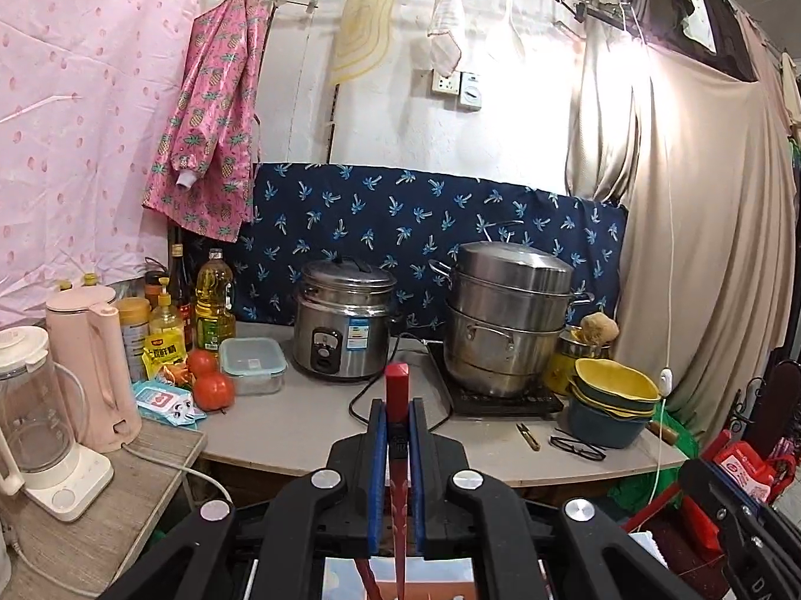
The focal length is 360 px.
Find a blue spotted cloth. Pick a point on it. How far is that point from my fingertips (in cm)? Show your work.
Where the fingertips would meet: pixel (396, 409), depth ≈ 13.1 cm
Blue spotted cloth: pixel (394, 220), depth ≈ 101.0 cm
Forward = object depth - fingertip depth = 101.0 - 13.1 = 87.9 cm
Right of the fingertips ≈ -0.5 cm
Down from the fingertips ≈ -30.3 cm
Distance = sqrt(forward^2 + right^2 + down^2) = sqrt(87.9^2 + (-0.5)^2 + (-30.3)^2) = 93.0 cm
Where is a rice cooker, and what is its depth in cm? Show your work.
Pixel: (345, 297)
Opposite edges: (296, 316), (390, 320)
Size in pixels = sqrt((390 - 296)^2 + (320 - 316)^2) = 94 px
Real size ≈ 22.0 cm
Depth = focal length * real size / size in pixels = 360 * 22.0 / 94 = 84.3 cm
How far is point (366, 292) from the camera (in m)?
0.806
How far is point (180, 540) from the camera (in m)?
0.054
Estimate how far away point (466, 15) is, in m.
0.920
